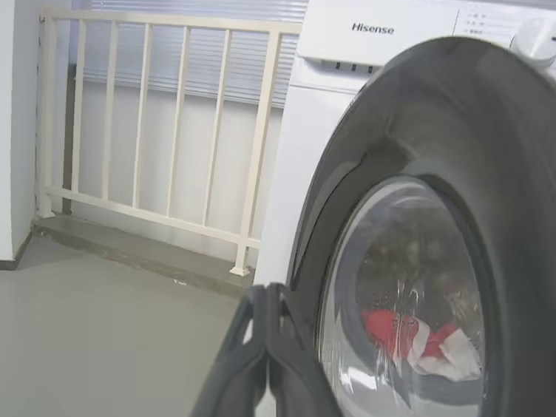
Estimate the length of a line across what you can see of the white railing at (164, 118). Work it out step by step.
Actual span ≈ 71.5 cm
Edges: (159, 223), (171, 14)
Span in the image = sqrt((171 - 159)^2 + (223 - 14)^2) = 209 px
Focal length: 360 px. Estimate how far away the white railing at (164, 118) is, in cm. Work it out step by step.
Depth = focal length * actual span / span in the image = 360 * 71.5 / 209 = 123.2 cm
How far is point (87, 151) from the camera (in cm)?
139.5
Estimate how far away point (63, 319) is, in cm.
106.9
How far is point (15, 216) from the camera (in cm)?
128.2
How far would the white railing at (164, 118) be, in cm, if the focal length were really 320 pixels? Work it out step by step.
Depth = focal length * actual span / span in the image = 320 * 71.5 / 209 = 109.5 cm
